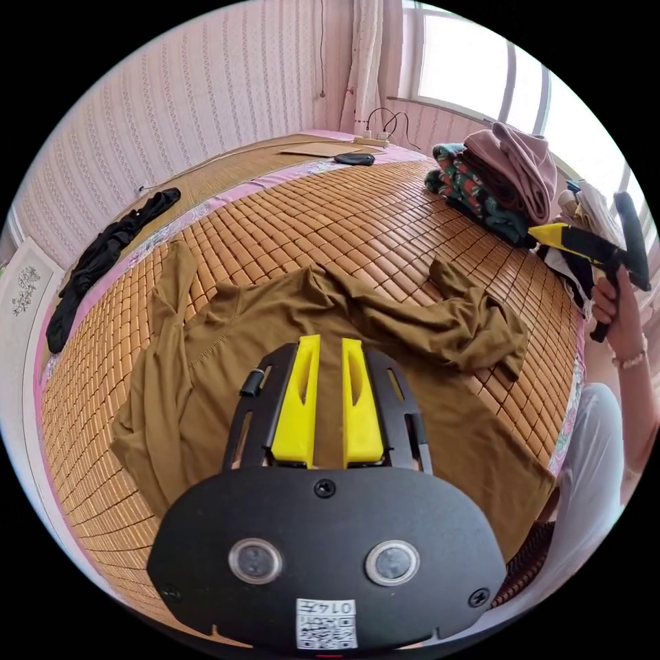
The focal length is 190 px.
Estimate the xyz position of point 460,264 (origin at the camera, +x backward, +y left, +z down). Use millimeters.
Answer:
(-295, -236, -132)

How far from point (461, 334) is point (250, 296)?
28.3 cm

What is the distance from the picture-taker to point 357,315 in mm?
239

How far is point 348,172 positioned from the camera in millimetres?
477

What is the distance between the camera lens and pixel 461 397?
0.194 metres

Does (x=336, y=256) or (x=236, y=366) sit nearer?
(x=236, y=366)

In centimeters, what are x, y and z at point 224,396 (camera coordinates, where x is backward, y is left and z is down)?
(-19.3, 12.2, 6.8)

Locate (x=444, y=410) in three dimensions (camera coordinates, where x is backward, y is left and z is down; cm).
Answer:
(-18.9, -12.7, 8.4)

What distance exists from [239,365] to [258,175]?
657 millimetres

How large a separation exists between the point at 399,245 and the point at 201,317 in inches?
13.34

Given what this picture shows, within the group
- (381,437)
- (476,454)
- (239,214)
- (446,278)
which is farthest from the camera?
(239,214)

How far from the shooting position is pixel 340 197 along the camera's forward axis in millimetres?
387

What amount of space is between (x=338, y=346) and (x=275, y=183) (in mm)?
537

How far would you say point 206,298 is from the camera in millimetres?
259

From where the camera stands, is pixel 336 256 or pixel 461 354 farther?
pixel 336 256

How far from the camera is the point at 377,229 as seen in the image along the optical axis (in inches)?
12.88

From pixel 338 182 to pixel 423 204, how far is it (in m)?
0.235

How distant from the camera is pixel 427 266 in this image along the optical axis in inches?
11.27

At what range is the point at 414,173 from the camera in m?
0.513

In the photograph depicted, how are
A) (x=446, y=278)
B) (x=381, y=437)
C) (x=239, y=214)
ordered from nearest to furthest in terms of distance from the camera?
(x=381, y=437), (x=446, y=278), (x=239, y=214)

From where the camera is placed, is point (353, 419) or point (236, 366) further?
point (236, 366)

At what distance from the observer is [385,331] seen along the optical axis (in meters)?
0.228

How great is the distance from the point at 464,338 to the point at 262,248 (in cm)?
34.2
